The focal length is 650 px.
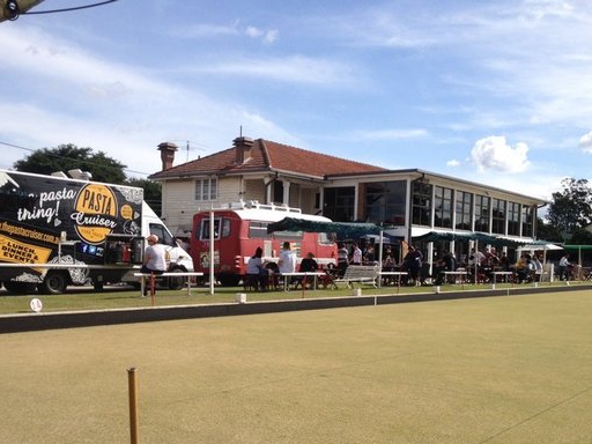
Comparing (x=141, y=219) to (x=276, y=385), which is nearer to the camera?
(x=276, y=385)

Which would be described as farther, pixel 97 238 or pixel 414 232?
pixel 414 232

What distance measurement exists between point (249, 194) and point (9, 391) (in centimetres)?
2618

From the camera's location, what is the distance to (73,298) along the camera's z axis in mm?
13040

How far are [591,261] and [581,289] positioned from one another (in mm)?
32909

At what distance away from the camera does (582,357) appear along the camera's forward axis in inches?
341

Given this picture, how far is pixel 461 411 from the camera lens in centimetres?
553

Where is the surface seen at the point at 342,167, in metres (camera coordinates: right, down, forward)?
(2.80, -3.30, 38.93)

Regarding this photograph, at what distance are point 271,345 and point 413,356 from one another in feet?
6.34

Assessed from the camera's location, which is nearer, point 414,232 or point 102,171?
point 414,232

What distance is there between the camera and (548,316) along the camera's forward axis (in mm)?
15161

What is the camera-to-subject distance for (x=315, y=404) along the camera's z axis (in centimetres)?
559

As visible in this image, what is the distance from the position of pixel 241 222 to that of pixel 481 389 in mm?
14696

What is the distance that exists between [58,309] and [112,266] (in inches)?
222

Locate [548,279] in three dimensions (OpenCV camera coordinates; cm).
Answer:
(1345, 305, 3495)

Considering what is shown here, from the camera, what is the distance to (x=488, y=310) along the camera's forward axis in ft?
53.8

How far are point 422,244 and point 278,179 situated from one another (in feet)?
30.5

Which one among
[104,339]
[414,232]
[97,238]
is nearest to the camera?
[104,339]

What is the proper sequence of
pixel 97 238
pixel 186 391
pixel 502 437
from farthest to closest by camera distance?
pixel 97 238
pixel 186 391
pixel 502 437

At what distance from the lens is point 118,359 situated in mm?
7434

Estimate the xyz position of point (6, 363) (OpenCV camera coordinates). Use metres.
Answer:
(-3.16, 1.55, 6.96)

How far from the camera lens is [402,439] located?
15.3 feet

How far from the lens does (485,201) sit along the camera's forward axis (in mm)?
41369
